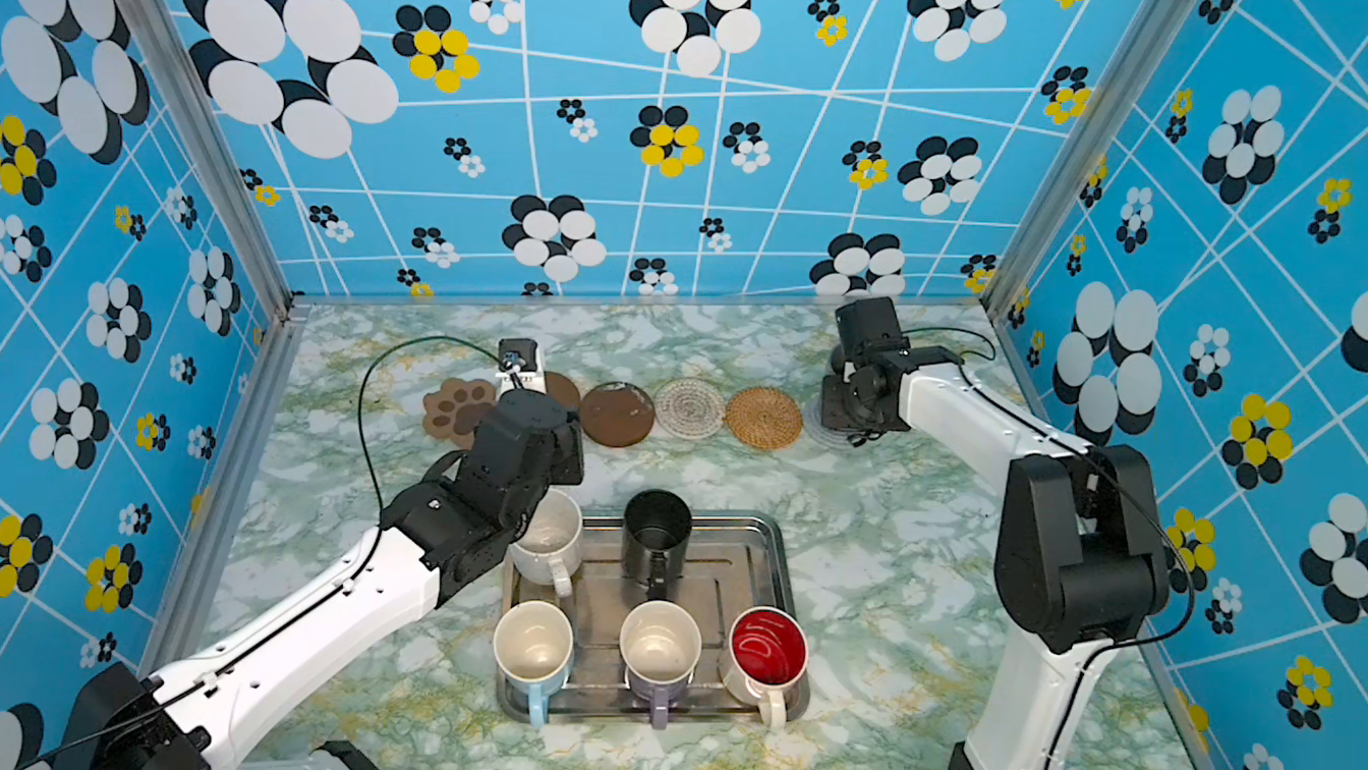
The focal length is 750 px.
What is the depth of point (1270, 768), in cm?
76.8
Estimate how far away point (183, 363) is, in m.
1.007
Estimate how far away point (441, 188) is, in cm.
108.5
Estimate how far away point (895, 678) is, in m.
0.853
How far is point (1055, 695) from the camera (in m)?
0.570
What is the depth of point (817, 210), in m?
1.138
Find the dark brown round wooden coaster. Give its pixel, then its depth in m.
(561, 390), 1.112 m
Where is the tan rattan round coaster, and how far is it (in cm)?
(762, 418), 108.0 cm
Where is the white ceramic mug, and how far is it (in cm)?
(555, 537), 95.0 cm
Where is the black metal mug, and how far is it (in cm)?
(658, 524), 91.8 cm
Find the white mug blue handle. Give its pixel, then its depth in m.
(533, 643), 0.861 m
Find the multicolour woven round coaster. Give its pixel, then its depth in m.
(687, 409), 1.085 m
